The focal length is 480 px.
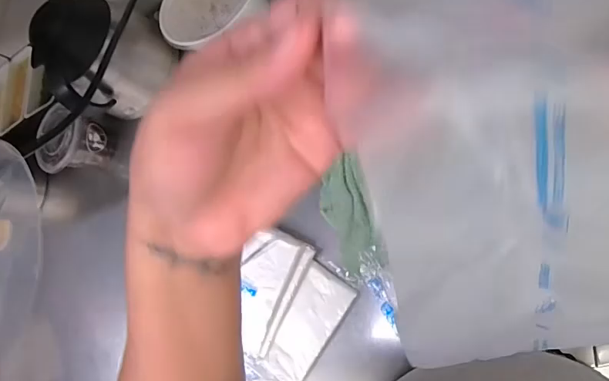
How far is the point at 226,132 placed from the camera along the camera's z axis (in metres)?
0.173

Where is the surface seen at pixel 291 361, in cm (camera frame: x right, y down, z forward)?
(-2.0, 19.1, 51.9)

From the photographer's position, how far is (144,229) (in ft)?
0.649

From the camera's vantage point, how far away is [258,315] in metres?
0.521

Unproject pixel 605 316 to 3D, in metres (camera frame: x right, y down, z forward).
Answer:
(0.157, 0.063, 0.207)

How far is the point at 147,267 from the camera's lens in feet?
0.687

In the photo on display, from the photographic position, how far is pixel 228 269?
220mm

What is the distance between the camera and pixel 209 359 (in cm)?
23.5

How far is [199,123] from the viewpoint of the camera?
0.531 feet

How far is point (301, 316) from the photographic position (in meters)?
0.520

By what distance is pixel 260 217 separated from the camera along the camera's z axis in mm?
197
